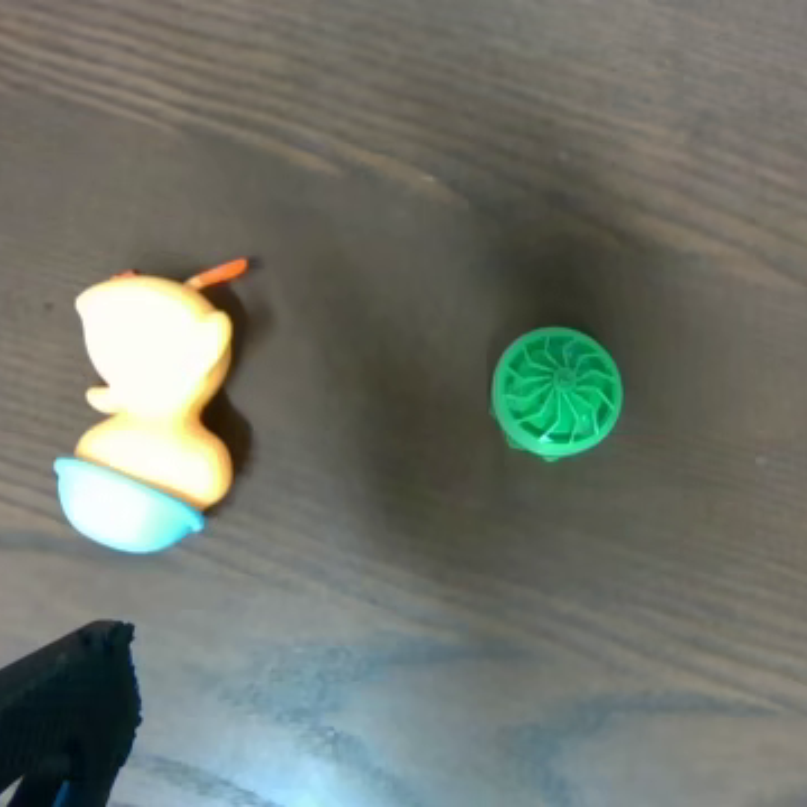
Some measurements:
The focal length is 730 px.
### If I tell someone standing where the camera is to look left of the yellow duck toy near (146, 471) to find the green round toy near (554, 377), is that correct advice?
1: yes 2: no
2

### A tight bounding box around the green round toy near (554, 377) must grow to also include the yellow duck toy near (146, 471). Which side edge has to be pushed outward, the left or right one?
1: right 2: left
2

